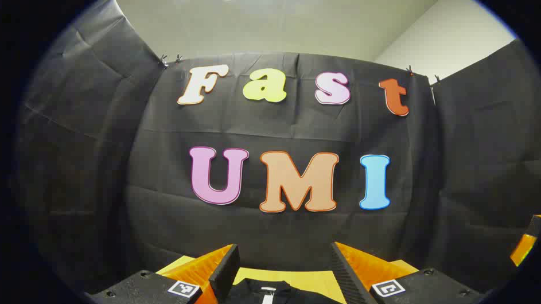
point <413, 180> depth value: 67.3 centimetres
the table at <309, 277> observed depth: 57.4 centimetres
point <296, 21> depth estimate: 156.8 centimetres
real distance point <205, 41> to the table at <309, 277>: 293.7 centimetres
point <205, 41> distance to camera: 196.8 centimetres
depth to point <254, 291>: 44.0 centimetres
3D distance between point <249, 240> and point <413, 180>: 83.8 centimetres
